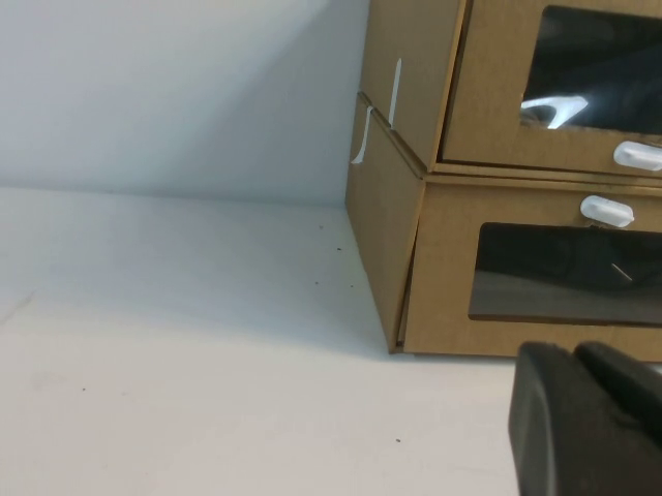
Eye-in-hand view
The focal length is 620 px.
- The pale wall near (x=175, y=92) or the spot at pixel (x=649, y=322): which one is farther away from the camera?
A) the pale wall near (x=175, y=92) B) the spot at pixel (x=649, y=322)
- A)
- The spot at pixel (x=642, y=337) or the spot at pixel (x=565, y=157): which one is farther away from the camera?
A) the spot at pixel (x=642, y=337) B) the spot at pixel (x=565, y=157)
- A)
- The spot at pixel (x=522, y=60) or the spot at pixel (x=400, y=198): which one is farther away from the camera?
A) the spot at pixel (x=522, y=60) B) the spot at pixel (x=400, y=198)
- B)
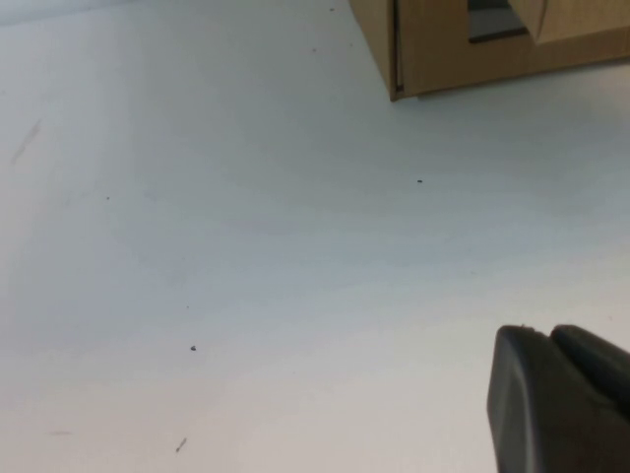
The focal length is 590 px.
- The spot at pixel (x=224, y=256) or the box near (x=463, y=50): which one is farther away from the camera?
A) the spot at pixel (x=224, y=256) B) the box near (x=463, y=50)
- B)
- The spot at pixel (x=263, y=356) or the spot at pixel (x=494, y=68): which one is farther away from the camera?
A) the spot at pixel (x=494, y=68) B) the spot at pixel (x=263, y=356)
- A)
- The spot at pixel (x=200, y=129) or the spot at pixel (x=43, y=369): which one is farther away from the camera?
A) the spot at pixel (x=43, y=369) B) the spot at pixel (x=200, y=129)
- B)
